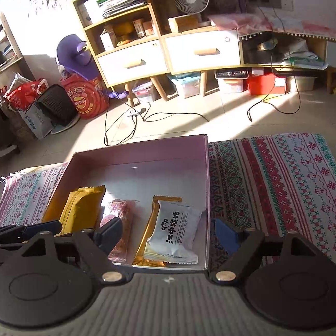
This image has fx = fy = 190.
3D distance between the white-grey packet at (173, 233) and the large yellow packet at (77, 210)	13.9 cm.
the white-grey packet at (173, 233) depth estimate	21.0 cm.
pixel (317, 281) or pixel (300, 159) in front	Pixel (317, 281).
